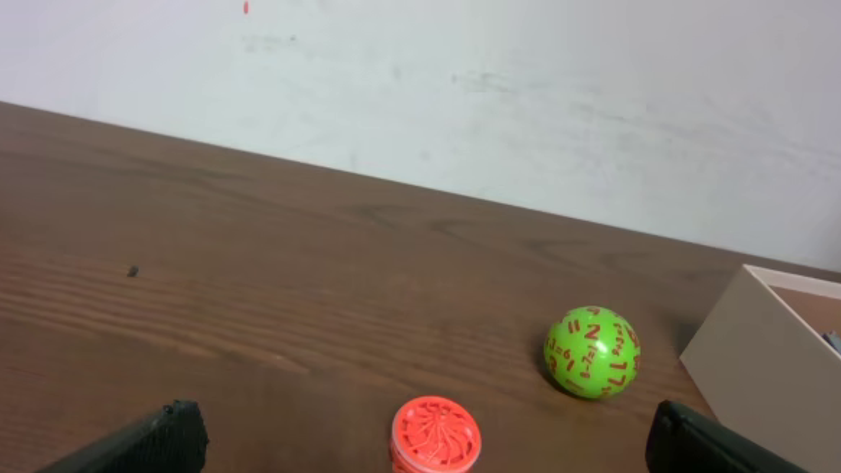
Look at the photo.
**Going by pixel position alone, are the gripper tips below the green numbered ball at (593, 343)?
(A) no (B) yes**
B

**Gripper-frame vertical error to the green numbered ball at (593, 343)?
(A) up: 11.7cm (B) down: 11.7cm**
B

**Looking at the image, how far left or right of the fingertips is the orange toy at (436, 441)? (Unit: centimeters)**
Right: 1.0cm

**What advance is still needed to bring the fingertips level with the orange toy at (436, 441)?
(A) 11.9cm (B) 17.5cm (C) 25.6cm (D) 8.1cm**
A

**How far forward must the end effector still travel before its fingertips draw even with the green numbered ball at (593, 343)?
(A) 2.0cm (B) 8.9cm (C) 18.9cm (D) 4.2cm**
C

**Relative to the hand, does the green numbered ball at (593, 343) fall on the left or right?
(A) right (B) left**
A

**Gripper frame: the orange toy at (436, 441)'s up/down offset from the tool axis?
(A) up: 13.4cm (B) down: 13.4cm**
B

